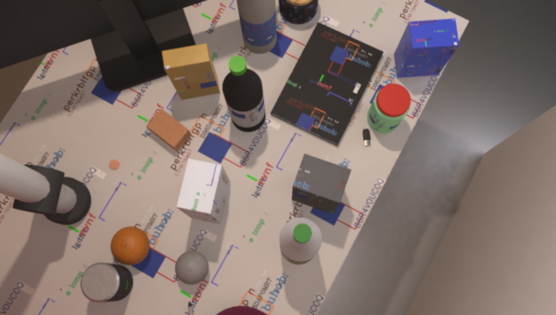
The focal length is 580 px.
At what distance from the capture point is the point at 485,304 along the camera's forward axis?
3.994ft

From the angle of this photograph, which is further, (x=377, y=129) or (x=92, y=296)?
(x=377, y=129)

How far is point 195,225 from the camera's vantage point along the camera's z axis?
122.0cm

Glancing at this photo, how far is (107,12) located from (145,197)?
0.391 m

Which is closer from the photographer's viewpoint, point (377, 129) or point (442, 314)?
point (377, 129)

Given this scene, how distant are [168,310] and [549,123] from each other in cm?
102.3

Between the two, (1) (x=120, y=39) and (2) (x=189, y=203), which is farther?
(1) (x=120, y=39)

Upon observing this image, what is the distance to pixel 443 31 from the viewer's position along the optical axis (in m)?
1.134

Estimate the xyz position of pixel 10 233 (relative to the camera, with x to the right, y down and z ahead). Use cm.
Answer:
(-56.4, 16.0, 122.1)

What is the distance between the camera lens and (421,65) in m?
1.220

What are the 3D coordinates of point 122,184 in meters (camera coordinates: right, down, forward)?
(-0.334, 0.058, 1.241)

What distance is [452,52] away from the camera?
1.160m

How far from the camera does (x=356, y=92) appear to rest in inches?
49.73

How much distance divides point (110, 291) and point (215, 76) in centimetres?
47.4

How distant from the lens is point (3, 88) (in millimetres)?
2079

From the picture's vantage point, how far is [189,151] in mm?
1255

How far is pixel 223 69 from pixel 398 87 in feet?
1.298
